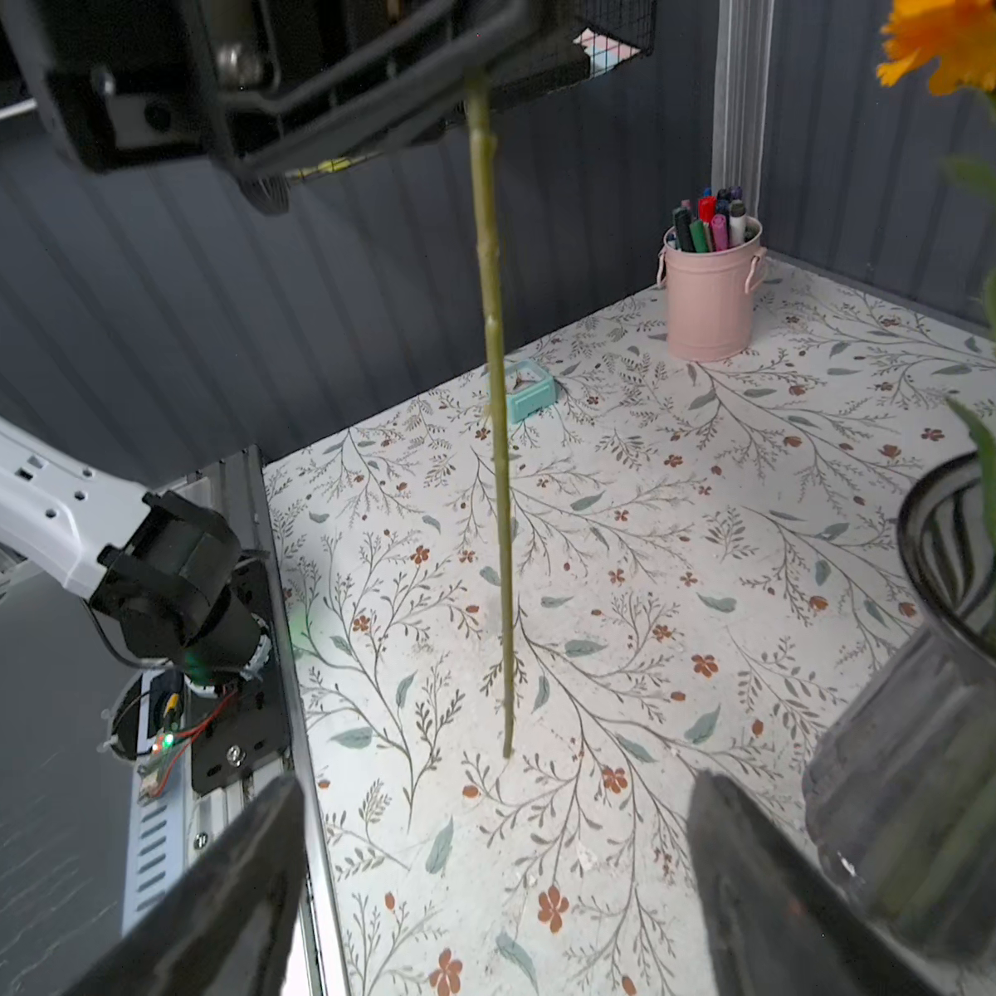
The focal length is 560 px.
How far must the fingertips go to be at the stem seen at column 477, row 109? (in inches) 5.0 inches.
How far should the hand move laterally to line up with the vase? (in inches) 6.5 inches to the right.
How far is the vase beyond where the jaws currently end, along the gripper axis? (in inches) 2.9 inches.
